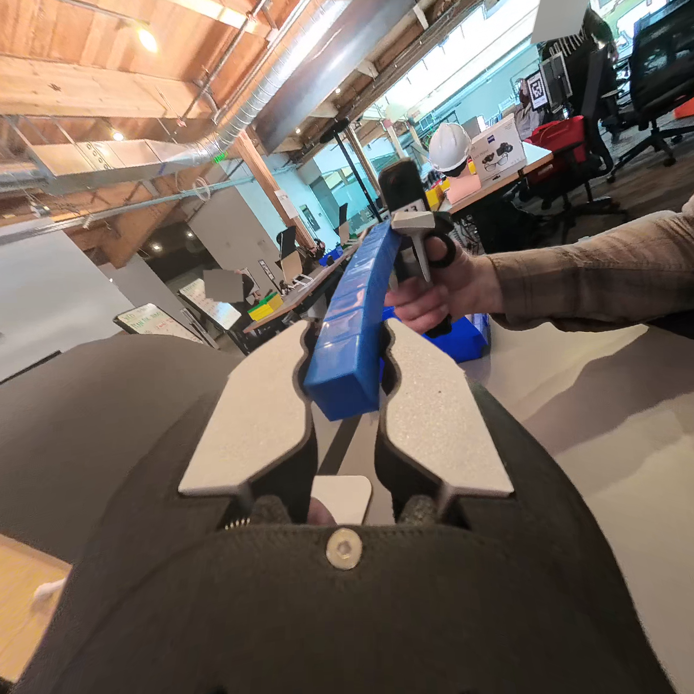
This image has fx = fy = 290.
**Quick sanity check: the white table seen at column 586, row 432 more than 0.7 m out from the camera? (yes/no)**
no

**which one is more distant the long blue box seen at column 355, row 308 or pixel column 21, row 241**
Of the long blue box seen at column 355, row 308 and pixel column 21, row 241, the one sitting further away is pixel column 21, row 241.

**Report the depth value at pixel column 255, row 98.**
The camera depth at pixel column 255, row 98 is 3.43 m.

**Now determine: pixel column 514, row 392 or pixel column 35, row 85, which is farther from the camera?**
Of the two, pixel column 514, row 392 and pixel column 35, row 85, the farther is pixel column 35, row 85.

**Give an estimate of the distance between the white table seen at column 586, row 432 and the long blue box seen at column 355, row 308.**
The distance of the white table seen at column 586, row 432 from the long blue box seen at column 355, row 308 is about 0.34 m.

